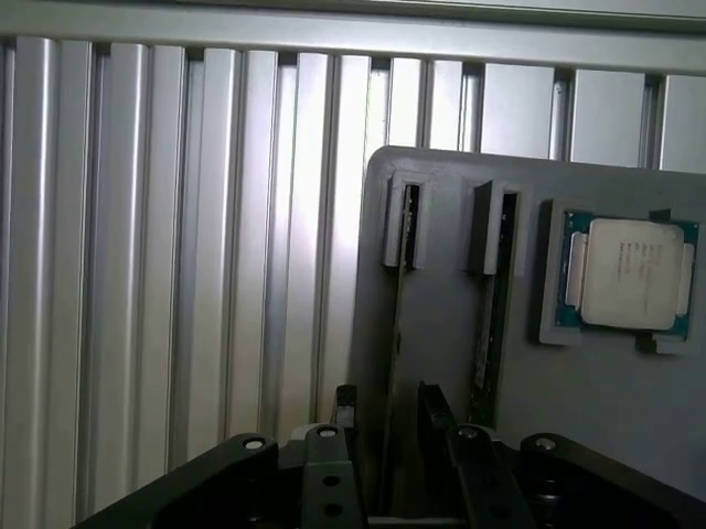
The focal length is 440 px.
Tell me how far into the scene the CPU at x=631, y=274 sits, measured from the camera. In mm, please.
167 millimetres.
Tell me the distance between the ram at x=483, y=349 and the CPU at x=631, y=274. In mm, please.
64 millimetres.
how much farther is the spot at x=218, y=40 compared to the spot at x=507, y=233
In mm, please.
25 millimetres.
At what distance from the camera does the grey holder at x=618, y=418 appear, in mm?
183 millimetres.
